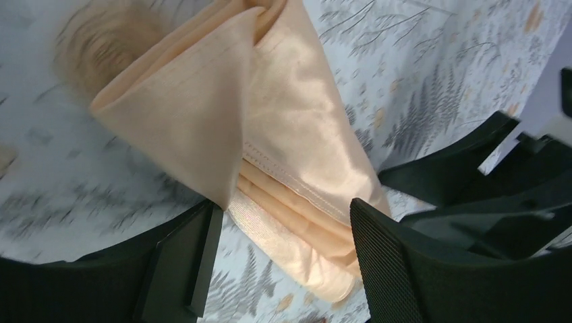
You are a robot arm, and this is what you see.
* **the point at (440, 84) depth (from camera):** 277 millimetres
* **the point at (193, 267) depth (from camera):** 109 millimetres
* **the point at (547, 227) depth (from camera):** 185 millimetres
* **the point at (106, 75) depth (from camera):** 99 millimetres
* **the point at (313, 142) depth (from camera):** 164 millimetres
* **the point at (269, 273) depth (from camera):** 215 millimetres
